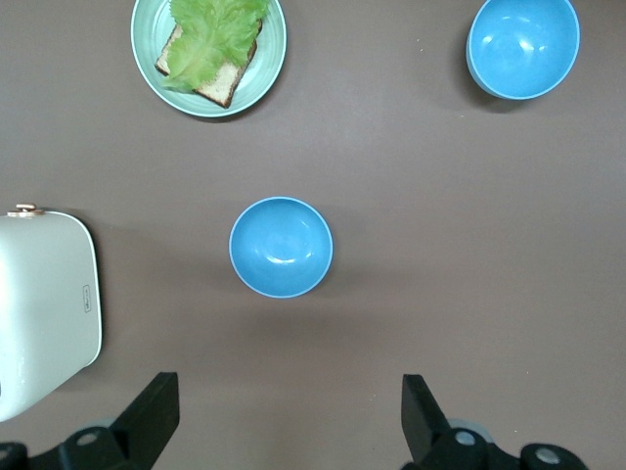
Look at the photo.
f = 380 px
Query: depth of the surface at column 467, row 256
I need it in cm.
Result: 55 centimetres
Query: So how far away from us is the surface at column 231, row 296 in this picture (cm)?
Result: 56 centimetres
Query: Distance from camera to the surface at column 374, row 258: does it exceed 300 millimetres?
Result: yes
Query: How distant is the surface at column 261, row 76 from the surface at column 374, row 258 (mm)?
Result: 292 millimetres
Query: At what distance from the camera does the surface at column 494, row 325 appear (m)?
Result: 0.56 metres
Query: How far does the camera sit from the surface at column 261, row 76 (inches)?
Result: 20 inches
